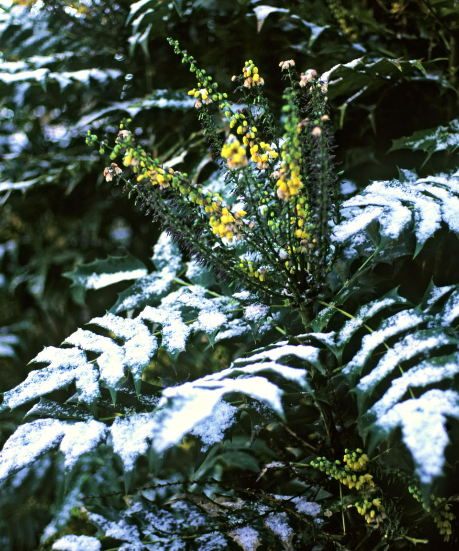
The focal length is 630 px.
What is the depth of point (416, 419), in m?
0.33
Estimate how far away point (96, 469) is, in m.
0.67
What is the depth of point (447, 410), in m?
0.33
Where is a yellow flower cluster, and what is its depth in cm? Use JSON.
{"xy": [344, 474], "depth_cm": 45.0}
